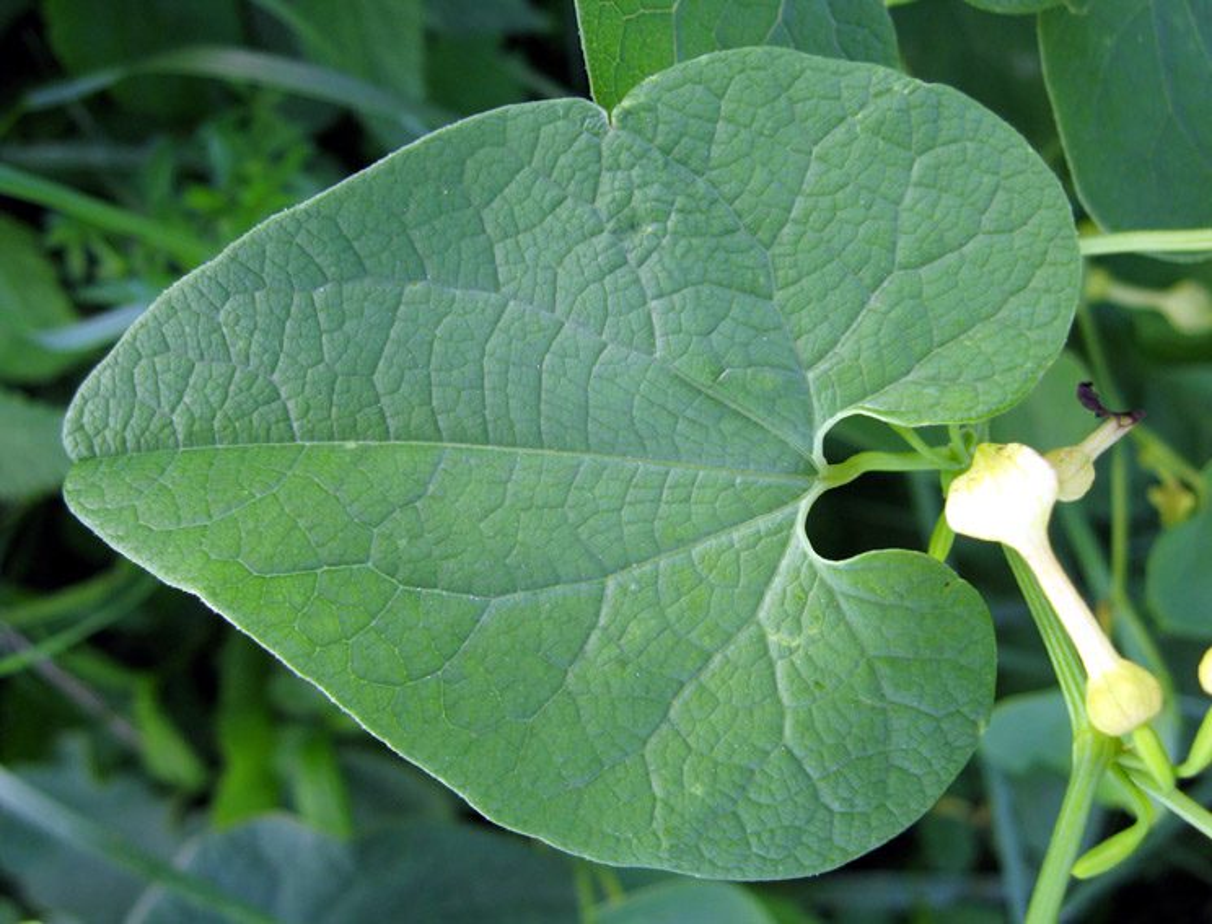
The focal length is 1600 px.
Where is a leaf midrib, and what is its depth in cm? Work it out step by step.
Position in the image: (465, 447)
Opposite edges: (74, 460), (816, 479)
Span in the image = √((816 − 74)² + (479 − 460)²) = 742 px
True span ≈ 6.6 cm
Distance from the camera = focal length × true span / span in the image = 1600 × 6.6 / 742 = 14.2 cm
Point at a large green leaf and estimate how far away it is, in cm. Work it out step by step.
Position in the image: (605, 448)
Opposite edges: (108, 538), (1045, 367)
Span in the image = √((1045 − 108)² + (538 − 367)²) = 952 px
True span ≈ 8.2 cm
Distance from the camera = focal length × true span / span in the image = 1600 × 8.2 / 952 = 13.8 cm
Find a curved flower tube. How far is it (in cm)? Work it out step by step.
Position in the image: (1020, 525)
Opposite edges: (978, 447), (1137, 724)
Span in the image = √((1137 − 978)² + (724 − 447)²) = 319 px
True span ≈ 2.7 cm
Distance from the camera = focal length × true span / span in the image = 1600 × 2.7 / 319 = 13.5 cm
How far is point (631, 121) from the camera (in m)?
0.136
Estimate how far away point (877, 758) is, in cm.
14.3
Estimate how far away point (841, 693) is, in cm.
14.3
